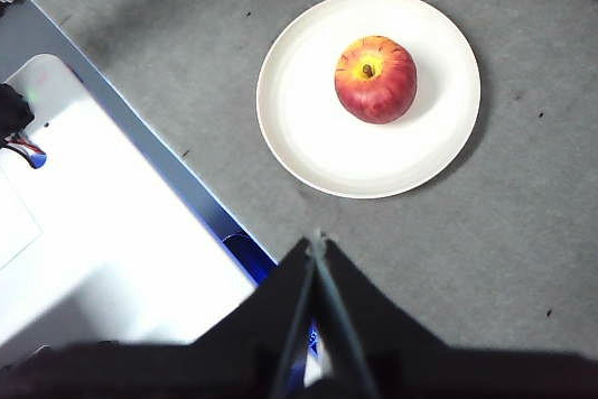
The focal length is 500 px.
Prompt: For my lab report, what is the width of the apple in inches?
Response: 2.6 in

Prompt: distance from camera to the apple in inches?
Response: 16.3 in

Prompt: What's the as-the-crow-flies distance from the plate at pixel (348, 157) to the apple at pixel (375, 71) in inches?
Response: 3.4 in

